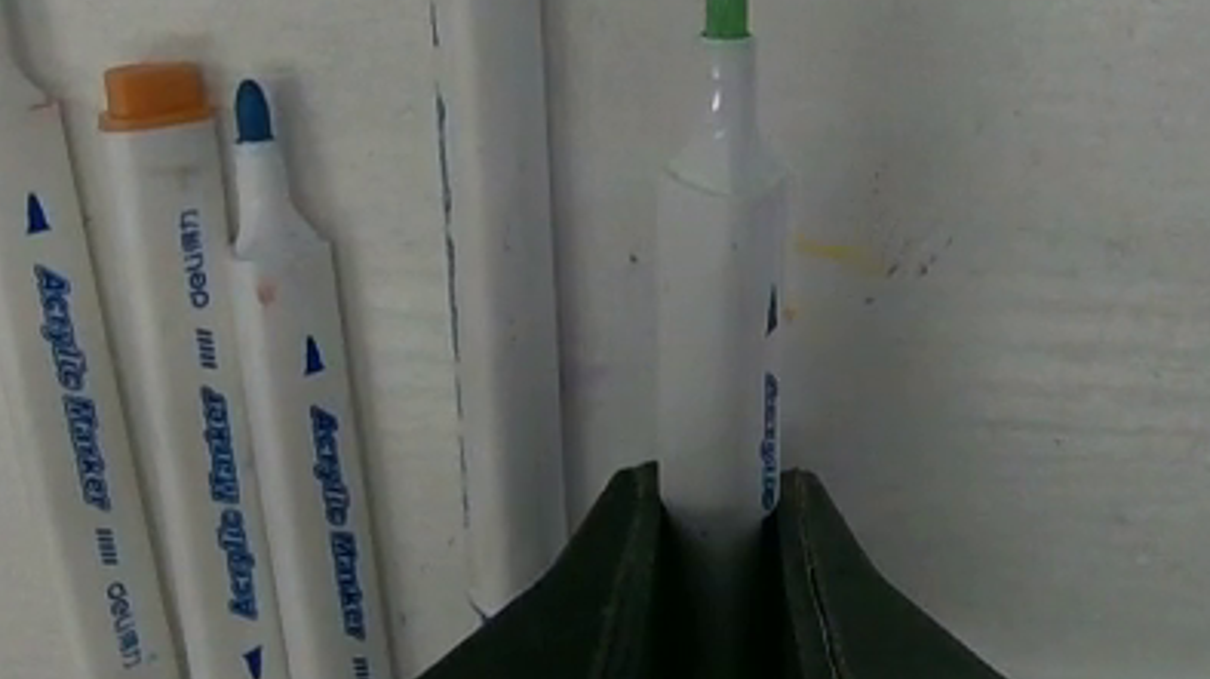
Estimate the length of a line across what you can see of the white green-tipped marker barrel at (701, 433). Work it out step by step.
True span ≈ 1.2 cm
Edges: (658, 433), (778, 433)
Span in the image = 778 - 658 = 120 px
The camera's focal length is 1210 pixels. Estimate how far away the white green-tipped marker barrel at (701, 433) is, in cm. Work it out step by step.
Distance from the camera = focal length * true span / span in the image = 1210 * 1.2 / 120 = 12.1 cm
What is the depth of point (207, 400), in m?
0.149
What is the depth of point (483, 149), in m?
0.139
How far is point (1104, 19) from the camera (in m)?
0.138
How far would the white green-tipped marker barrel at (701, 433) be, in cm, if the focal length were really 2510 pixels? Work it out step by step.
Distance from the camera = focal length * true span / span in the image = 2510 * 1.2 / 120 = 25.1 cm
